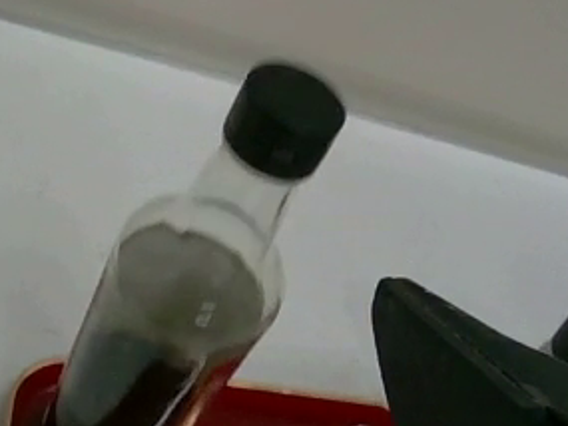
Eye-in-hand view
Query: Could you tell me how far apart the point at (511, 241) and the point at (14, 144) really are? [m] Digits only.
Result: 0.404
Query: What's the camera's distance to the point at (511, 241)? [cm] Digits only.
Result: 66.4
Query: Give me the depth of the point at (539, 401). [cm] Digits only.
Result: 9.0
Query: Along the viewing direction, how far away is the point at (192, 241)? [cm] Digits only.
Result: 25.6
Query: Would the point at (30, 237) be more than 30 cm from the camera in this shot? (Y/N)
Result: Y.
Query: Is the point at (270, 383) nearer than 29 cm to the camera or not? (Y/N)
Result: N.
